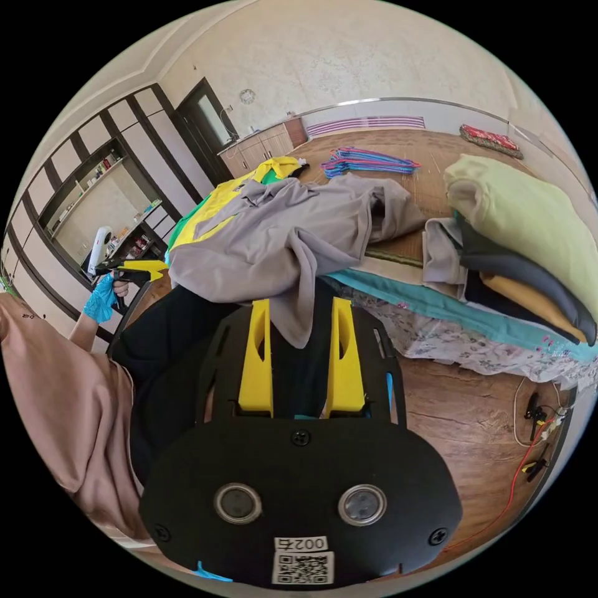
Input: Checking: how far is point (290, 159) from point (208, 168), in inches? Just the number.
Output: 130.1
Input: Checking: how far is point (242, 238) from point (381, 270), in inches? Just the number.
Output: 14.6
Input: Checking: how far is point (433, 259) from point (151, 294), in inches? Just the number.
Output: 125.1
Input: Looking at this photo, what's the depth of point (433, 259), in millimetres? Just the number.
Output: 217
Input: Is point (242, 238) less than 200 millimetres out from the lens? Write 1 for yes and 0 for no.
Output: 0
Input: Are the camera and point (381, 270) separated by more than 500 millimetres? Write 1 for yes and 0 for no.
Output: 0
